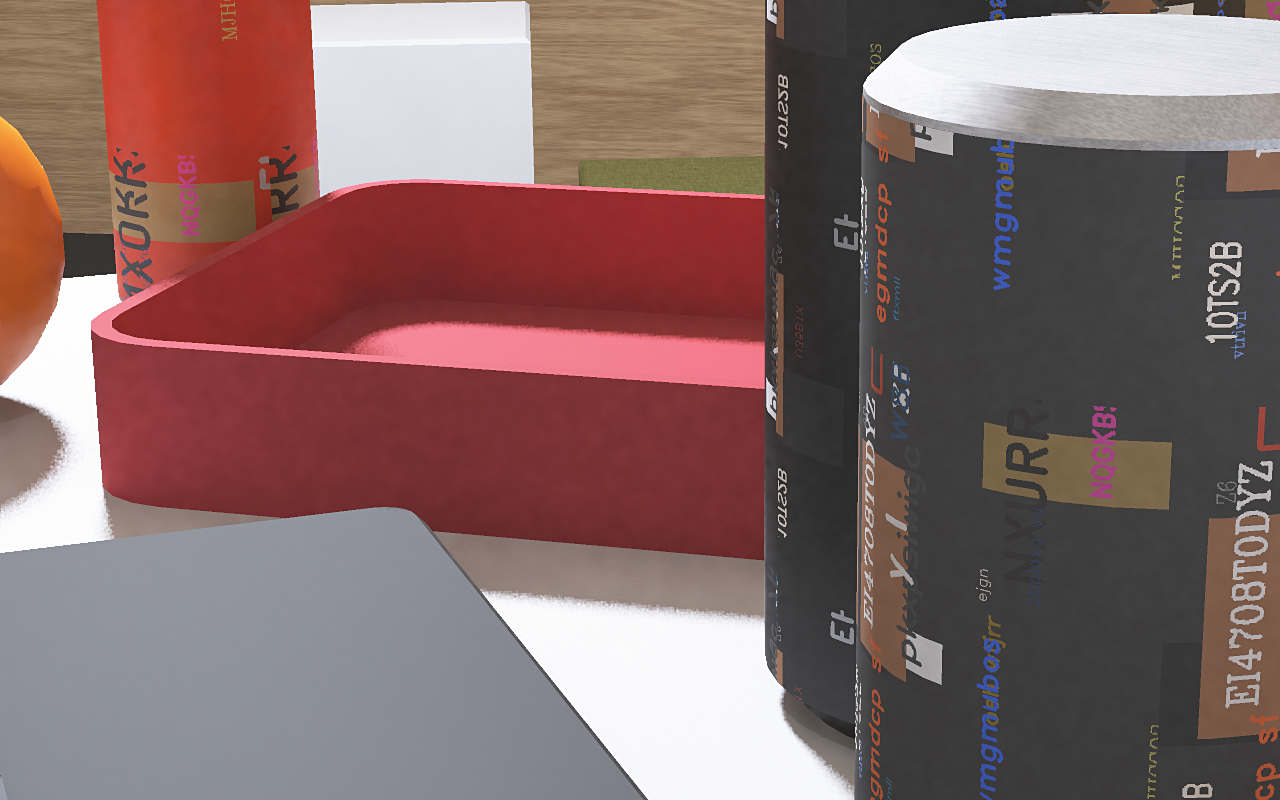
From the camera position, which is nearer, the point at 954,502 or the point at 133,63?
the point at 954,502

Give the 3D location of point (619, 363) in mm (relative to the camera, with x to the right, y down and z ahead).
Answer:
(-5, -9, 609)

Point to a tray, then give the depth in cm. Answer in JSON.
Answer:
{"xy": [459, 417], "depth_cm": 49.9}

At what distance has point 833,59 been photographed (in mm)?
376

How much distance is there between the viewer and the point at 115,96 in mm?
646

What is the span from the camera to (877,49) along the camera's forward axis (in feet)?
1.214

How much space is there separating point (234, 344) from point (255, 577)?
15.1 centimetres

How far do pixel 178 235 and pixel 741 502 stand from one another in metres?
0.217

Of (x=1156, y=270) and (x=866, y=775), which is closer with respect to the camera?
(x=1156, y=270)

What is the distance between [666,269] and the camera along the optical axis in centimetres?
64.9

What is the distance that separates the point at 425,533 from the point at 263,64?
0.207 metres

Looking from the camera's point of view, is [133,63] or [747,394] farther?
[133,63]

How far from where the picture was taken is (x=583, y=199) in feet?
2.131

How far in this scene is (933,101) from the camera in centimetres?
28.2

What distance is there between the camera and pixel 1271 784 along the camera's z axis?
28.8cm

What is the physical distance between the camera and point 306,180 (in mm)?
660

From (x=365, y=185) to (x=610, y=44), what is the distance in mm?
2794

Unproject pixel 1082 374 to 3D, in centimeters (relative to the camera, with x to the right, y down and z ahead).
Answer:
(4.7, -0.3, 27.5)
